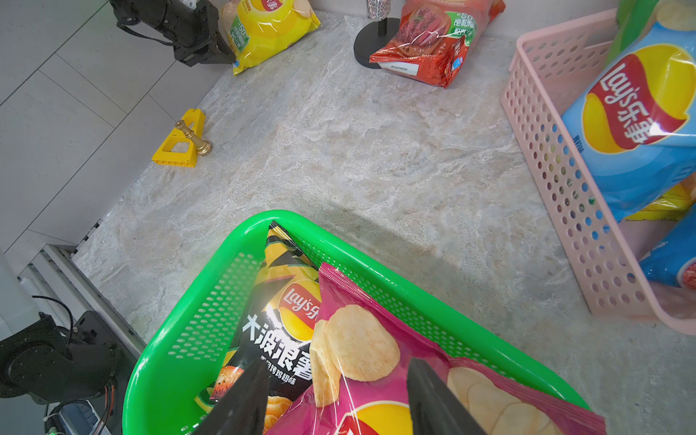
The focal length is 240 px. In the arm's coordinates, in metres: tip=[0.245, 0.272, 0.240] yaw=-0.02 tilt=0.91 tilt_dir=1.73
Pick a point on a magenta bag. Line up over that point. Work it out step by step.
Magenta bag: at (368, 410)
Where the gripper would land: (367, 360)
Offset right in the image ~ 0.000 m
Offset up in the image ~ -0.027 m
Image right, in the arm's axes = (cos(yaw), sin(yaw)) = (cos(-0.02), sin(-0.02)) = (1.000, -0.020)
Image up, in the arm's axes = (-sin(yaw), cos(yaw)) = (0.020, 1.000)
Move = offset right * image right + offset up * image up = 0.000 * (1.000, -0.020) + (-0.027) * (0.020, 1.000) = (-0.001, -0.027) m
Target = tip + move = (0.245, 0.272) + (-0.001, -0.027) = (0.244, 0.245) m
Length of the move = sqrt((-0.001)**2 + (-0.027)**2) = 0.027 m
Lined up before the move (within 0.02 m)? 0.027 >= 0.02, so no
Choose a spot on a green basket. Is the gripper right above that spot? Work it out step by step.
Green basket: at (179, 361)
Where the gripper would land: (367, 360)
Offset right in the image ~ -0.224 m
Offset up in the image ~ -0.005 m
Image right, in the arm's axes = (cos(yaw), sin(yaw)) = (cos(-0.02), sin(-0.02)) = (1.000, -0.020)
Image up, in the arm's axes = (-sin(yaw), cos(yaw)) = (0.020, 1.000)
Move = offset right * image right + offset up * image up = -0.224 * (1.000, -0.020) + (-0.005) * (0.020, 1.000) = (-0.224, -0.001) m
Target = tip + move = (0.245, 0.272) + (-0.224, -0.001) = (0.021, 0.271) m
Length of the move = sqrt((-0.224)**2 + (-0.001)**2) = 0.224 m
Lined up (within 0.02 m)? 0.224 >= 0.02, so no
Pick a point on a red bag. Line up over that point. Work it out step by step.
Red bag: at (440, 28)
Where the gripper would land: (367, 360)
Offset right in the image ~ 0.119 m
Offset up in the image ~ 0.397 m
Image right, in the arm's axes = (cos(yaw), sin(yaw)) = (cos(-0.02), sin(-0.02)) = (1.000, -0.020)
Image up, in the arm's axes = (-sin(yaw), cos(yaw)) = (0.020, 1.000)
Move = offset right * image right + offset up * image up = 0.119 * (1.000, -0.020) + 0.397 * (0.020, 1.000) = (0.127, 0.395) m
Target = tip + move = (0.245, 0.272) + (0.127, 0.395) = (0.372, 0.667) m
Length of the move = sqrt(0.127**2 + 0.395**2) = 0.415 m
Lined up before the move (within 0.02 m)? 0.415 >= 0.02, so no
